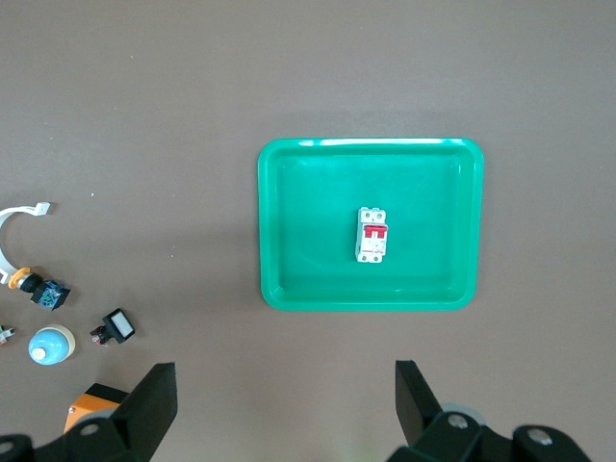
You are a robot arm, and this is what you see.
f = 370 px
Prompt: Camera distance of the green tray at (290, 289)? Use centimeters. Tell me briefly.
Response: Depth: 61cm.

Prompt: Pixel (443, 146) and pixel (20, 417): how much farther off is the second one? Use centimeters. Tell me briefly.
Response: About 11cm.

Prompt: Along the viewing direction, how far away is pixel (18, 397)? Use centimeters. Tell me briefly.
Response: I'd say 65cm.

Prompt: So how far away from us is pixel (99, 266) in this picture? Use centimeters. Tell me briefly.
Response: It's about 61cm away.

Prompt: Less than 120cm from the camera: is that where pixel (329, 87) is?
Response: yes

